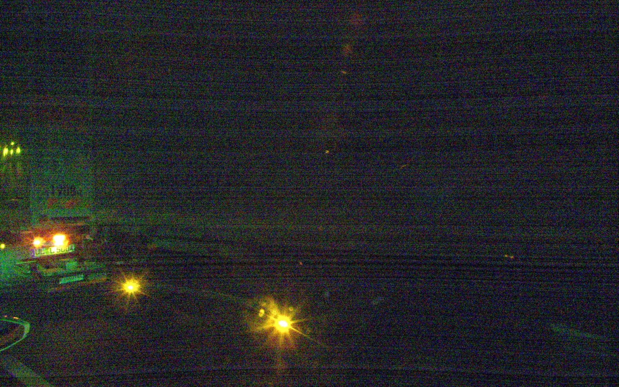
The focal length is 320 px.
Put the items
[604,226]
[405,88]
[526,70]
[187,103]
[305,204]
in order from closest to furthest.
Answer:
1. [604,226]
2. [526,70]
3. [405,88]
4. [305,204]
5. [187,103]

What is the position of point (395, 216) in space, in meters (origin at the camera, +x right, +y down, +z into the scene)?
(0.40, 0.08, 1.49)

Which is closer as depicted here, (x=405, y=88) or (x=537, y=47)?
(x=537, y=47)

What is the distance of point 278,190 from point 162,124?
1.32 metres

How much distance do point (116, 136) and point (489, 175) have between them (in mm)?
3093

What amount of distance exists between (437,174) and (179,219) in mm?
1955

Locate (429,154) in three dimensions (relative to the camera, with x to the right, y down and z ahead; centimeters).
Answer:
(56, -20, 147)

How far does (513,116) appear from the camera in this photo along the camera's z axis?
129 centimetres

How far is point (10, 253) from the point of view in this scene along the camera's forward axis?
15.9ft

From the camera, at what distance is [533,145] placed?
4.35ft

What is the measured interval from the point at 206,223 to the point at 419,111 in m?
1.55

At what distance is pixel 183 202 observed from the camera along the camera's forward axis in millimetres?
2503

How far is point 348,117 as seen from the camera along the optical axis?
65.6 inches

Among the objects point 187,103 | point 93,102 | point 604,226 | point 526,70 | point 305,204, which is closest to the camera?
point 604,226

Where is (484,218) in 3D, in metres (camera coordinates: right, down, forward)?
(0.72, 0.07, 1.31)

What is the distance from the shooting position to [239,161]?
210cm

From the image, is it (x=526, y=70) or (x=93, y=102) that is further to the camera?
(x=93, y=102)

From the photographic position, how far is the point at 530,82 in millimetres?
1277

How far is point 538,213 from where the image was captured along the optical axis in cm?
123

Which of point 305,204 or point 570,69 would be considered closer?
point 570,69

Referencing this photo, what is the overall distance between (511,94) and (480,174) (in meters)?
0.42

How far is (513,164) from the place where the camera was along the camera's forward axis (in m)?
1.28

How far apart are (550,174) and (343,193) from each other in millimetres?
869
